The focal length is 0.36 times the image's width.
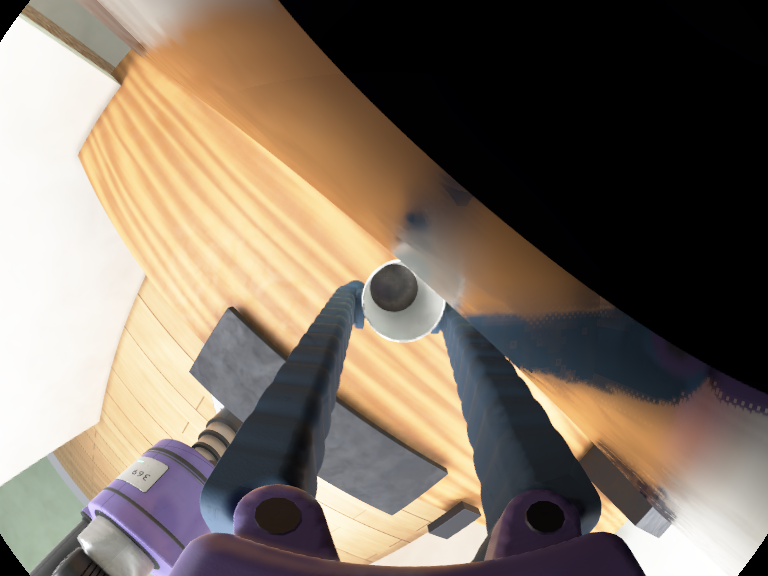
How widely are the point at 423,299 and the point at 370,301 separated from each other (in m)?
0.06

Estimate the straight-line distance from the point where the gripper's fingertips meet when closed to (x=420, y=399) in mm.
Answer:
278

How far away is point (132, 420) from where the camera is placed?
4.072 feet

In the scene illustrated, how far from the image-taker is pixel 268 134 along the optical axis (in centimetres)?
5.8

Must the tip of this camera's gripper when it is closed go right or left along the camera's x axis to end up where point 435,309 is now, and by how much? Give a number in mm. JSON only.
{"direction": "right", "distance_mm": 31}

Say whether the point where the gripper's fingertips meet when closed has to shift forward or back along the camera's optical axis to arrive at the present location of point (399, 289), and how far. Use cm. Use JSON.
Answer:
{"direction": "forward", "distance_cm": 4.9}

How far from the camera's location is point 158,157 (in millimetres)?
434

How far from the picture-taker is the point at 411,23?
0.052 feet

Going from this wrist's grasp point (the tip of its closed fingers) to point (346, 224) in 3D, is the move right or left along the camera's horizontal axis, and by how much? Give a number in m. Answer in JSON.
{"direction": "left", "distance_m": 0.081}

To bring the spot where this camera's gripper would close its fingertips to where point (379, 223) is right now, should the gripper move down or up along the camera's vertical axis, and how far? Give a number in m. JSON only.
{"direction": "up", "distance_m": 0.034}

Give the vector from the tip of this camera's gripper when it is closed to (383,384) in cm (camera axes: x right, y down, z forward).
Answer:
(-1.6, 15.9, 18.7)

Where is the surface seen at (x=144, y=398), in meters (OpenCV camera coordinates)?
(-1.597, 0.737, 1.233)

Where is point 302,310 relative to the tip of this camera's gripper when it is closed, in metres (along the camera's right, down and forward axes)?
(-0.160, 0.020, 0.171)

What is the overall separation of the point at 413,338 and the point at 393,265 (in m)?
0.14

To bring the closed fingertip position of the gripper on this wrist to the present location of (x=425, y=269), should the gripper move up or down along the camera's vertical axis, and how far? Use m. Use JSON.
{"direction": "up", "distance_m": 0.024}

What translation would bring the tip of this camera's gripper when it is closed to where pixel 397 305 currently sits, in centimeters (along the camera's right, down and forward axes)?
(0.2, 0.3, 5.1)

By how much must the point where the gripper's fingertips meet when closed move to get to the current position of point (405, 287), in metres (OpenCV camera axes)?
(0.012, -0.020, 0.049)

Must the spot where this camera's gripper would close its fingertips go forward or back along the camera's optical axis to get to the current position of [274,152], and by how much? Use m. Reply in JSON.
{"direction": "back", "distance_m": 0.217}

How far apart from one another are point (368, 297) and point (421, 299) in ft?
0.21

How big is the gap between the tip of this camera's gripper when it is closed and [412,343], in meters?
0.20
